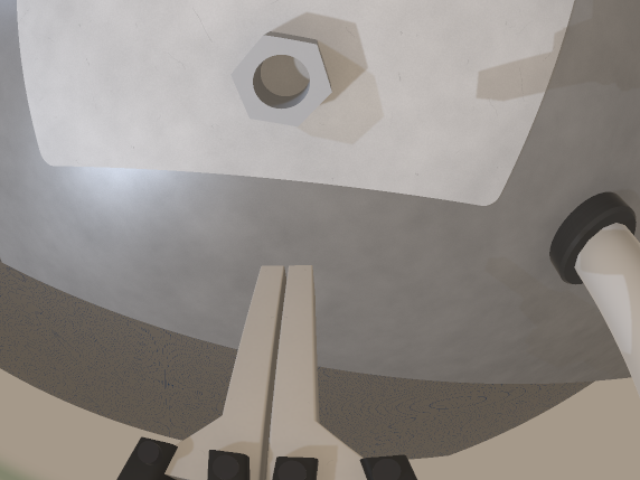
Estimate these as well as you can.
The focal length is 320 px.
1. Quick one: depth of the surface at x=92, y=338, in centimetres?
approximately 160.7cm
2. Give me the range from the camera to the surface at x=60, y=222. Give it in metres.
approximately 0.199m
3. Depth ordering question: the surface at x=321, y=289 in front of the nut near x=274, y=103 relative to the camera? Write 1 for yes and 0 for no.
0
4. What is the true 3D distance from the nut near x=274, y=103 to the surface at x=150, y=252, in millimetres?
approximately 154mm
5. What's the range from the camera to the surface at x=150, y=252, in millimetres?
approximately 220mm
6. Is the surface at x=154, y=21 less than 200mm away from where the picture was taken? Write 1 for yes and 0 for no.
1
